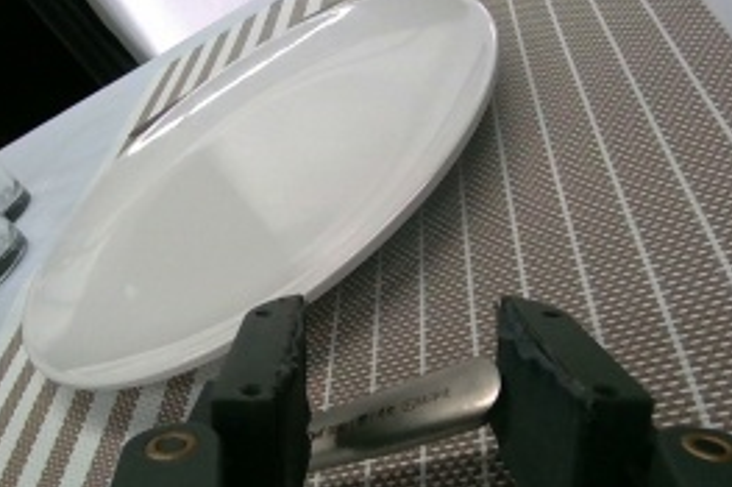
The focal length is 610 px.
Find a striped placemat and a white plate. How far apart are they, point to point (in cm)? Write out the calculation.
Striped placemat: at (652, 198), depth ≈ 13.7 cm
White plate: at (276, 173), depth ≈ 23.4 cm
Gap in the image plane ≈ 10.1 cm
Depth gap = 23.4 − 13.7 = 9.7 cm
Distance = √(gap in the image plane² + depth gap²) = √(10.1² + 9.7²) = 14.0 cm
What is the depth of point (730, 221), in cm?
12.4
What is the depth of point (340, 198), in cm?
19.8
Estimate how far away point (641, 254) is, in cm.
12.9
